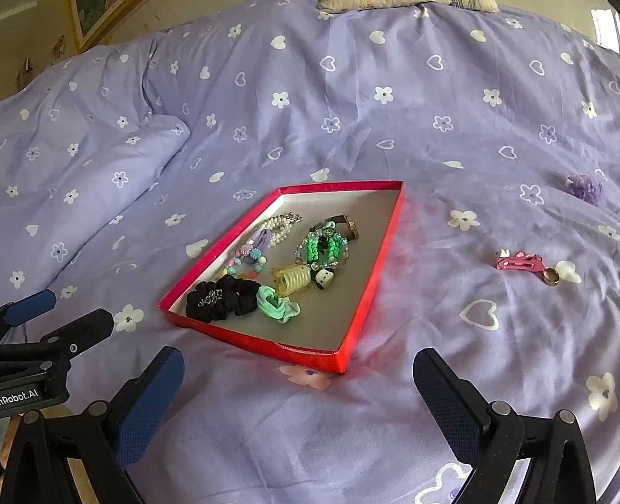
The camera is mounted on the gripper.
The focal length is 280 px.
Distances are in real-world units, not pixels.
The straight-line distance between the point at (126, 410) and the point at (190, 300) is 23.2 cm.
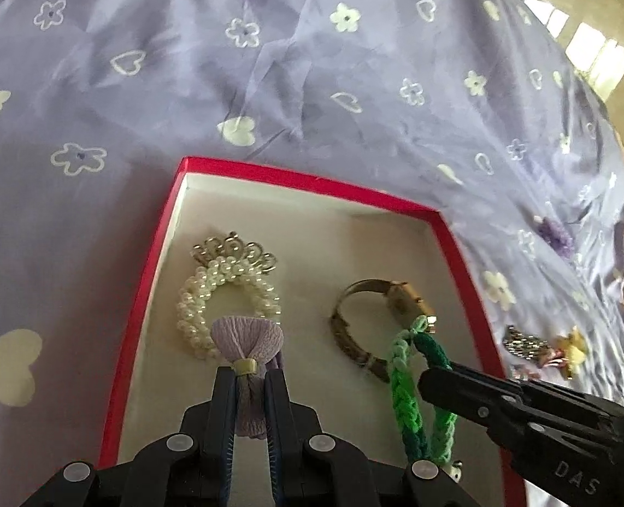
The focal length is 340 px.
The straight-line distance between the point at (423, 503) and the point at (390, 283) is 16.1 cm.
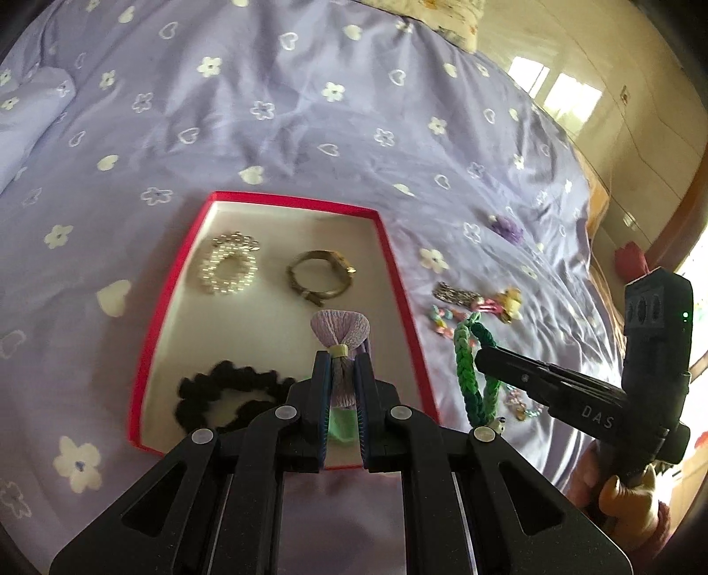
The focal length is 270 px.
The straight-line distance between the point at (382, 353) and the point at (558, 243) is 75.2 cm.
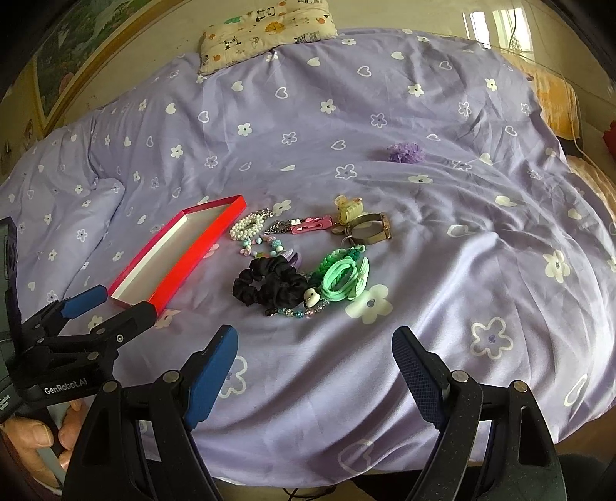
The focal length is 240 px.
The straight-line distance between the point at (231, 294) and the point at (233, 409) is 13.6 cm.
